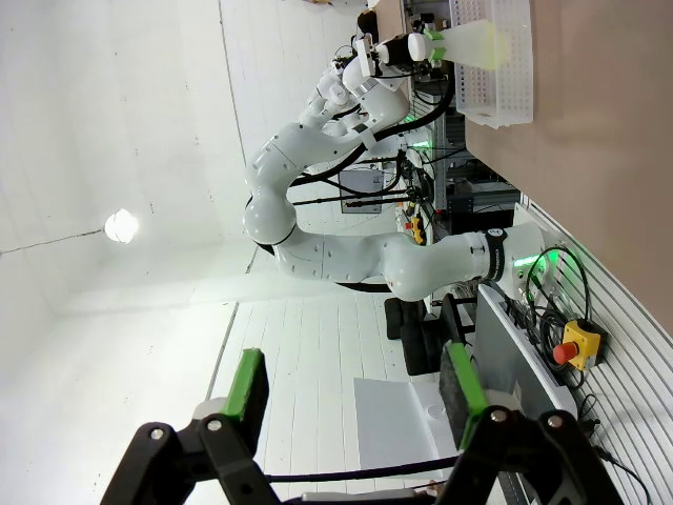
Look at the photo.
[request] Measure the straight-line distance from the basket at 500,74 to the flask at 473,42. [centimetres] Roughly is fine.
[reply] 11
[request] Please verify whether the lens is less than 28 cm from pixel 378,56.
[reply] no
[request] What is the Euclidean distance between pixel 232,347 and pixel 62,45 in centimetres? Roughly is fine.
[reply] 362
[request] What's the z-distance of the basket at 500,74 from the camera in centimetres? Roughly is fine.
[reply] 51
